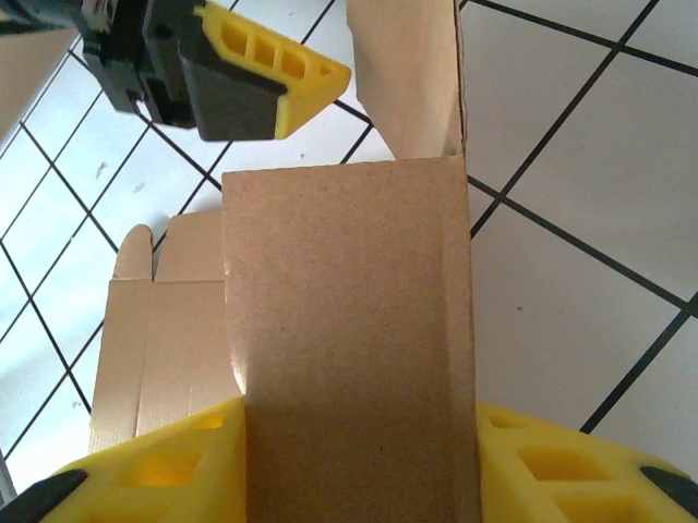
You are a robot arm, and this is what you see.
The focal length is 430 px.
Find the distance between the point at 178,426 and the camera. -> The depth is 7.9 cm.
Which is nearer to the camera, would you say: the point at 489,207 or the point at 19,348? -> Should be the point at 489,207.
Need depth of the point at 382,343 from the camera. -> Somewhere near 8.2 cm.
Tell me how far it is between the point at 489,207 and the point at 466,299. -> About 17.0 cm apart.
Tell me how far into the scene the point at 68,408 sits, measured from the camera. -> Looks like 34.6 cm.
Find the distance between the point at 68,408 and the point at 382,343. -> Somewhere around 36.6 cm.
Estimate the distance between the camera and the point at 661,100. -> 21.2 cm, roughly.
